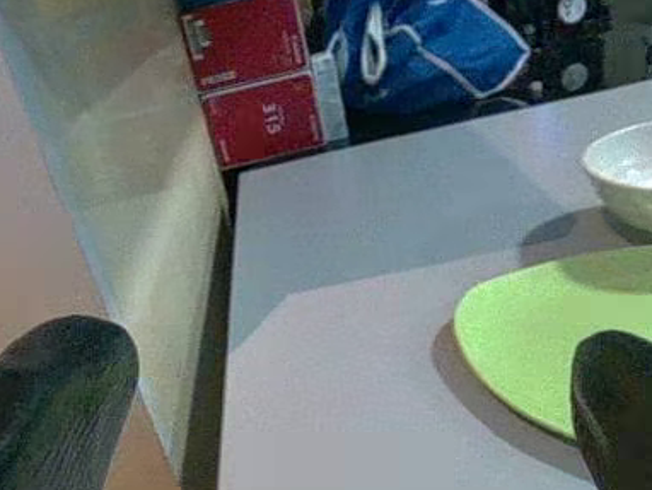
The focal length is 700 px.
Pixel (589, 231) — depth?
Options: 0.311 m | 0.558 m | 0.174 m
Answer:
0.558 m
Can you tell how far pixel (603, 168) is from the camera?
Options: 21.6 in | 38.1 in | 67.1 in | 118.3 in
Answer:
21.6 in
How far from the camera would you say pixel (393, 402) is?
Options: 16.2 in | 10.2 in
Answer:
16.2 in
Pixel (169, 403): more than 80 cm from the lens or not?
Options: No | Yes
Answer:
No
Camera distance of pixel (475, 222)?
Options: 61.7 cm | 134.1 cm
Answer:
61.7 cm
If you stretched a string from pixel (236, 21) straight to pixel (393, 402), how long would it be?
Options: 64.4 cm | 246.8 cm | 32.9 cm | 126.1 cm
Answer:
64.4 cm
